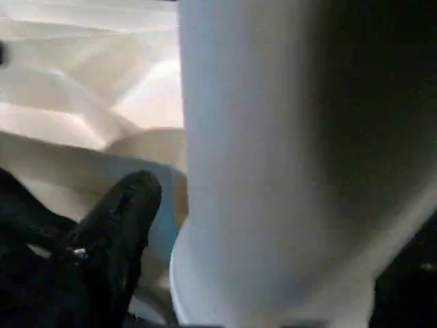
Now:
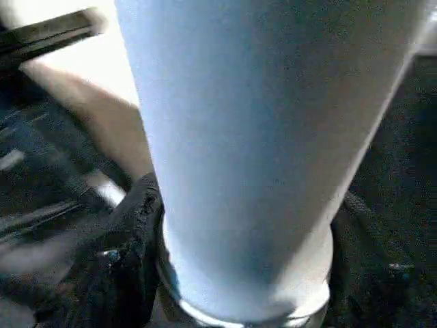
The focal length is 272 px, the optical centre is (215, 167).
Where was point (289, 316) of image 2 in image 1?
out of view
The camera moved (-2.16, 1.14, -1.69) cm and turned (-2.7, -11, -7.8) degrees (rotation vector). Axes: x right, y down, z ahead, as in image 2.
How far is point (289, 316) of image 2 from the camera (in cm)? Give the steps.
In image 1: out of view, so can't triangulate
Estimated depth ≈ 7.7 cm
